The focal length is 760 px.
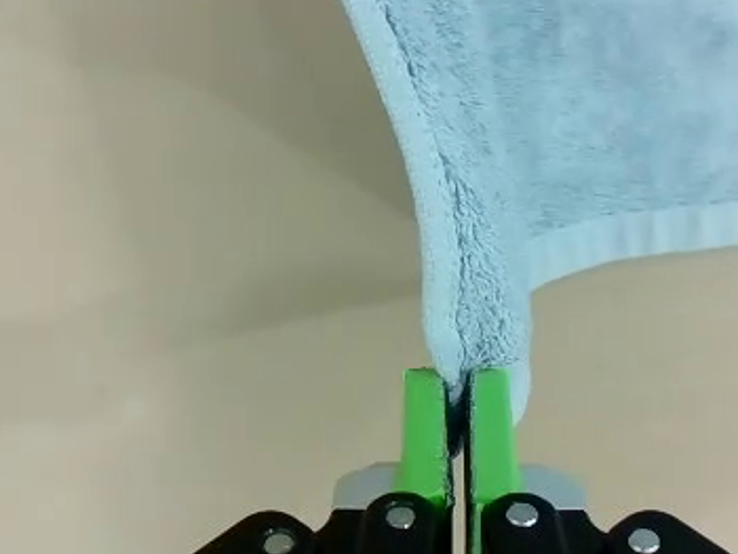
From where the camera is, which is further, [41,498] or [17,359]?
[41,498]

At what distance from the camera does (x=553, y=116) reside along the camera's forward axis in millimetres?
232

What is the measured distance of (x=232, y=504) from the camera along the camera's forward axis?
290mm

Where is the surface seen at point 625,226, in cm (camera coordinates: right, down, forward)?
(8.8, -1.7, 25.2)

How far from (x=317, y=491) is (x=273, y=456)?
0.081 feet

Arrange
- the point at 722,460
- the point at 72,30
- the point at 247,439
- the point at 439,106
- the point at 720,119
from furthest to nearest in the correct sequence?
the point at 722,460 > the point at 247,439 > the point at 720,119 > the point at 72,30 > the point at 439,106

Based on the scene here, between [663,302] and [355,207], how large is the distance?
12.1 centimetres

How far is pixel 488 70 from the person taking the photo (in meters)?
0.223

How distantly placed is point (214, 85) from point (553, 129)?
10.6 centimetres

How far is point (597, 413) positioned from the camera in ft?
0.947

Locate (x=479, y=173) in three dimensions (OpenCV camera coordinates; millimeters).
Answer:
(22, -20, 148)

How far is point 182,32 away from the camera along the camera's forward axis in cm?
21.2

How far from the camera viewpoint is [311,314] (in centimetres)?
25.6

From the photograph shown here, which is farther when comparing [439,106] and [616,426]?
[616,426]

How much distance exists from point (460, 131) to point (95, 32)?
12.5 cm

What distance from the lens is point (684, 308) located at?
271 mm

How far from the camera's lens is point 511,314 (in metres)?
0.144

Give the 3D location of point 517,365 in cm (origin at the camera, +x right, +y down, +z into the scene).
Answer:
(2.9, 1.8, 14.7)

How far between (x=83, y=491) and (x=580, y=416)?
198 mm

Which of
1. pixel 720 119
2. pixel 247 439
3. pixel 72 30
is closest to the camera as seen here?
pixel 72 30

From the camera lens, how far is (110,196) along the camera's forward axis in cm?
23.1

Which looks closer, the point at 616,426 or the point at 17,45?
the point at 17,45

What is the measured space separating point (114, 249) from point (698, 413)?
23.6 centimetres
